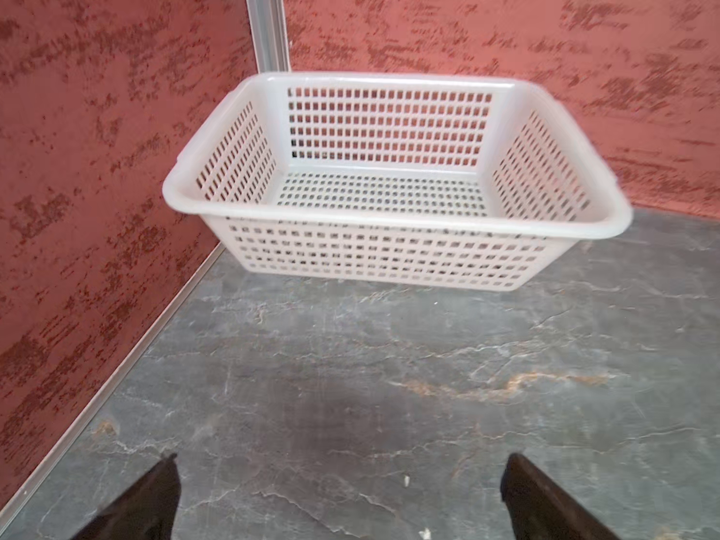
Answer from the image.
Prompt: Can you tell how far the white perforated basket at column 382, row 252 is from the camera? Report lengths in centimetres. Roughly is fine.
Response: Looks like 27 cm.

